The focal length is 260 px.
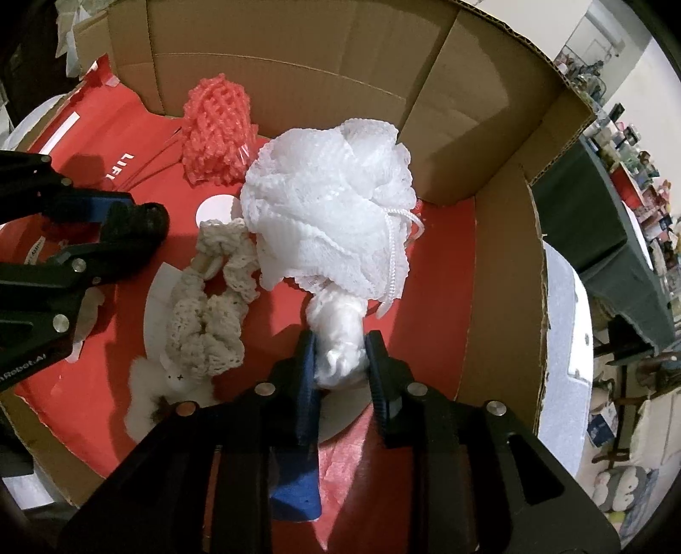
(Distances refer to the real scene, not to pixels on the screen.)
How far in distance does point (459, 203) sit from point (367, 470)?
0.181 meters

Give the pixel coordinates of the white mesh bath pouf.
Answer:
(332, 213)

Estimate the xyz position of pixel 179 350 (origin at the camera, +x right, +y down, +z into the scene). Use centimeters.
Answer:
(-6.0, 3.0, 8.4)

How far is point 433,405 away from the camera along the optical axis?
67 millimetres

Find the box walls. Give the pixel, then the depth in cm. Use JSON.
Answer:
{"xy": [298, 51], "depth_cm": 11.3}

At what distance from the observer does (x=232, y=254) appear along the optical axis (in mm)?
116

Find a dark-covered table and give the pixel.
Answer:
(596, 213)

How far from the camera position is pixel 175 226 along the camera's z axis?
137 millimetres

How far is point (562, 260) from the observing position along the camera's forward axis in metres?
0.216

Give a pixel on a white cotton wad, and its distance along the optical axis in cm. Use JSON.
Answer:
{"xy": [339, 337], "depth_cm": 11.0}

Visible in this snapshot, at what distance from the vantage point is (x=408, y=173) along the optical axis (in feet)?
0.398

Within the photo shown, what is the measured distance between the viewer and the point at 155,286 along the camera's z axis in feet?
0.393

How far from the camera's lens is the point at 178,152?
159 millimetres

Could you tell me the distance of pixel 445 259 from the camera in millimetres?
157

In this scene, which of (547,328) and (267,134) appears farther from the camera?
(267,134)

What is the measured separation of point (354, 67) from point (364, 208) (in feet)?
0.299

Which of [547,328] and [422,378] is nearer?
[547,328]

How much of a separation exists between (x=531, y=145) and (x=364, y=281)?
123 millimetres

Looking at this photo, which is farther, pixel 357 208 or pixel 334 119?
pixel 334 119

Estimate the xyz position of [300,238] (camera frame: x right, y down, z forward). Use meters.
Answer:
(-0.015, -0.013, 0.102)

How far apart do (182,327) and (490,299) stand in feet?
0.449
